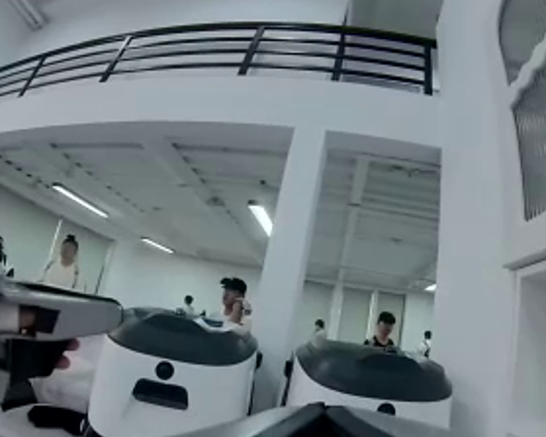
What's the camera's distance to the spot at (431, 206), in centimetres?
275 centimeters
Could you tell me how far apart the spot at (402, 243) and the spot at (300, 136) really are, in centimetres?
271 centimeters
what is distance of the spot at (126, 110) to the camera
Report lengths in centimetres.
231 centimeters
Now determine: the spot at (300, 136) or the spot at (458, 196), which is farther from the camera?
the spot at (300, 136)
Between the spot at (145, 138) and the spot at (411, 271), which is at greater depth?
the spot at (411, 271)
i need the depth for the spot at (402, 243)
Report lengths in centimetres.
386 centimeters
